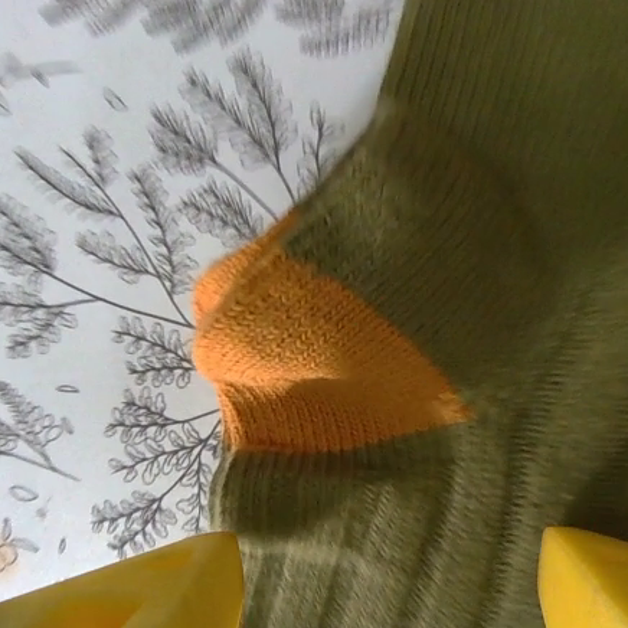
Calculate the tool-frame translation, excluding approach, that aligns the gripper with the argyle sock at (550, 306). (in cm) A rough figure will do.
right 3, then up 4
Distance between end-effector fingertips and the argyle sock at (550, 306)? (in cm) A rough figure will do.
5
